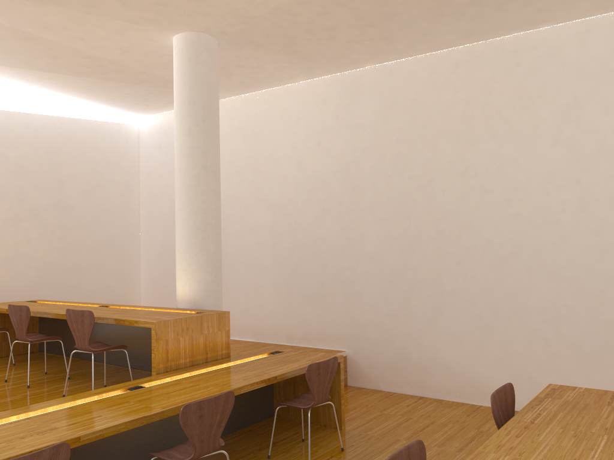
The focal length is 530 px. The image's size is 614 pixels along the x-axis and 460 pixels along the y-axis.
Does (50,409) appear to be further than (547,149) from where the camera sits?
No

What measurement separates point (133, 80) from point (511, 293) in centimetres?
481

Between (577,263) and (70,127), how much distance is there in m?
6.42

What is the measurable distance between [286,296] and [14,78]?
411 cm

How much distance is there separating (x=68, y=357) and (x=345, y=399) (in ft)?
10.1

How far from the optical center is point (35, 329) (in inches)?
247

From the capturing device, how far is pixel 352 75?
5.89m

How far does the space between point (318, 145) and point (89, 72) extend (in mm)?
2729

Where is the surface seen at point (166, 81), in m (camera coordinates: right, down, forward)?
(-1.68, -1.78, 6.39)

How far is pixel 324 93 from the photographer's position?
6111mm

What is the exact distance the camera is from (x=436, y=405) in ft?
16.4

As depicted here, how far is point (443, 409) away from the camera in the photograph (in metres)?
4.86

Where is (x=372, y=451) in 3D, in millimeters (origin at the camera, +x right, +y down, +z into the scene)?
(476, 1611, 3857)

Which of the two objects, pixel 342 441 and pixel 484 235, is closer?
pixel 342 441

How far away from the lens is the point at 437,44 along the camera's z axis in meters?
5.12

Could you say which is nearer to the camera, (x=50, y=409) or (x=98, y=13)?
(x=50, y=409)

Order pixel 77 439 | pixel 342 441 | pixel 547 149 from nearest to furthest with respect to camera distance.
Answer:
1. pixel 77 439
2. pixel 342 441
3. pixel 547 149

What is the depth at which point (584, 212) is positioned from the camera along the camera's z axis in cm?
448

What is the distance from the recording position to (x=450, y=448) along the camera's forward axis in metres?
3.89

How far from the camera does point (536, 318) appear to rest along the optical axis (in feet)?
15.4

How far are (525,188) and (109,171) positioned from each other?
5.69m

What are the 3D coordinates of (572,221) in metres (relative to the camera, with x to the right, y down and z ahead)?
(2.26, -0.07, 4.54)

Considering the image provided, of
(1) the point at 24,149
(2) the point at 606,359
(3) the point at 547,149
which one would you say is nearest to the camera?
(2) the point at 606,359
